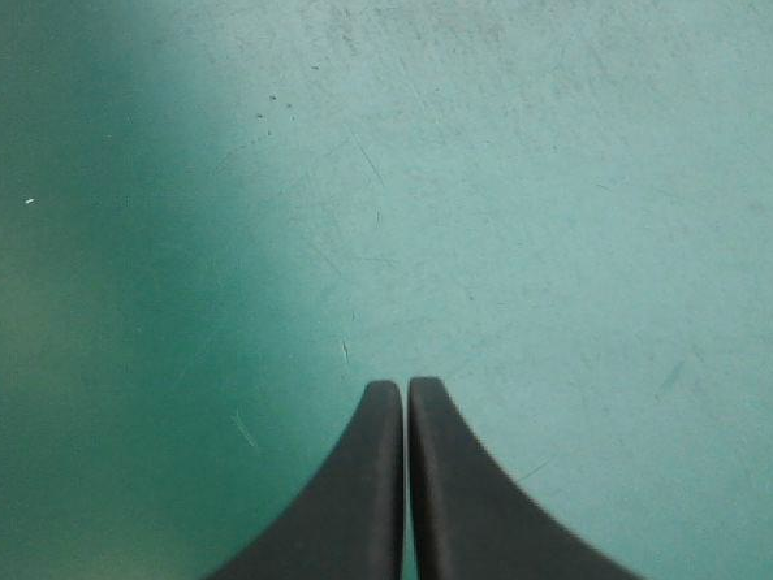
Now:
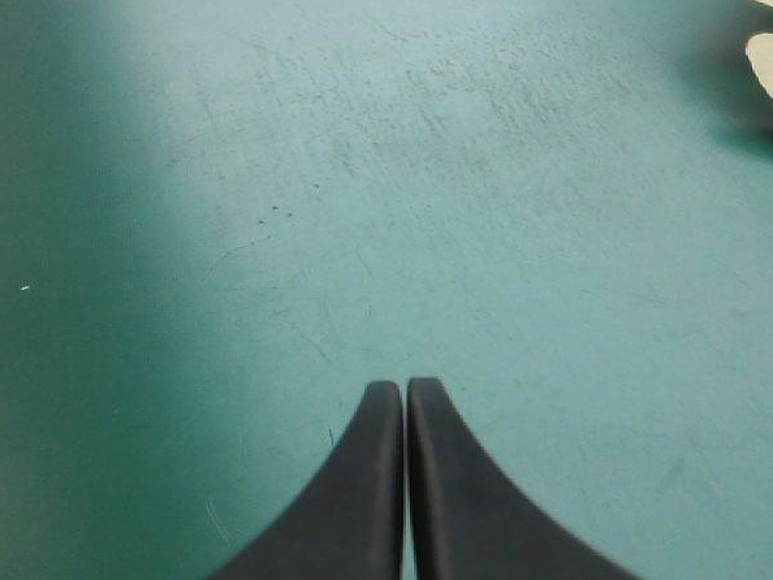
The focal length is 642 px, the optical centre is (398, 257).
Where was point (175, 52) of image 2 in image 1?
out of view
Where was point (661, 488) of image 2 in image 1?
[659, 392]
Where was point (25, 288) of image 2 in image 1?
[29, 201]
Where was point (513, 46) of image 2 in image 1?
out of view
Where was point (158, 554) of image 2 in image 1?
[195, 464]
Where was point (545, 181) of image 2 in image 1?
[566, 52]
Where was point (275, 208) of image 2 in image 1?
[273, 98]
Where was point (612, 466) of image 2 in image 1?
[613, 372]
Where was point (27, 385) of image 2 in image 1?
[50, 305]
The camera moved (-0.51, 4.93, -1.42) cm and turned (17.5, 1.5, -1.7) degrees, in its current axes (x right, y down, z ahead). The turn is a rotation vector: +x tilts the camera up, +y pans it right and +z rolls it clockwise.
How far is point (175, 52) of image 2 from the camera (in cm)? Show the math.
Same point in image 1: out of view, so can't triangulate
Depth ≈ 48.9 cm
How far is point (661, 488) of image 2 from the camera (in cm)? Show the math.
Same point in image 1: (659, 392)
Lens distortion: small
With the camera's turn undone = (659, 392) rotated by (-17.5, -1.5, 1.7) degrees = (663, 624)
Shift in y = 624 - 488 = 136 px
Pixels from centre = 624 - 257 = 367 px
Depth = (focal length * move down - pixels from centre * move ahead) / shift = (642 * 4.93 - 367 * (-1.42)) / 136 = (3165.06 - (-521.14)) / 136 = 3686.2 / 136 = 27.1 cm
